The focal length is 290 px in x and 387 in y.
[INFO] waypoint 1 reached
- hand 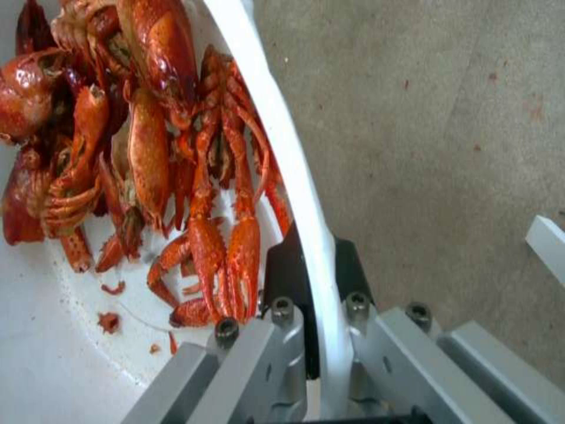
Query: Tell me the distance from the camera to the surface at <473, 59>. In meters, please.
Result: roughly 0.620 meters
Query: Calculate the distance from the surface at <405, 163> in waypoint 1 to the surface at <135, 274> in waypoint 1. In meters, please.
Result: roughly 0.639 meters
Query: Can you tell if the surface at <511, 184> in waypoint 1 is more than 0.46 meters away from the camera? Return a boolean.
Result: true
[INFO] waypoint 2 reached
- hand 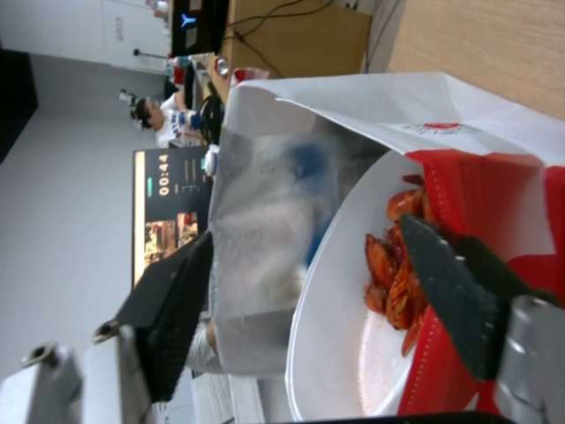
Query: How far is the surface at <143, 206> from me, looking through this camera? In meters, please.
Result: roughly 1.046 meters
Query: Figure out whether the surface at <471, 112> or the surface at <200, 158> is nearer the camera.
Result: the surface at <471, 112>
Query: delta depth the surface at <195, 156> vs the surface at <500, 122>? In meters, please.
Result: roughly 0.835 meters
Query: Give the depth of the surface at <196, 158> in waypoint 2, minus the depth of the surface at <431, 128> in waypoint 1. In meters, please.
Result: 0.442 meters
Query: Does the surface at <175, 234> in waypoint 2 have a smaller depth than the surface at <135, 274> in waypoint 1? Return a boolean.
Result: false
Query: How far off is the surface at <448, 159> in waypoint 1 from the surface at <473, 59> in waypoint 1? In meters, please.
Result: roughly 0.164 meters
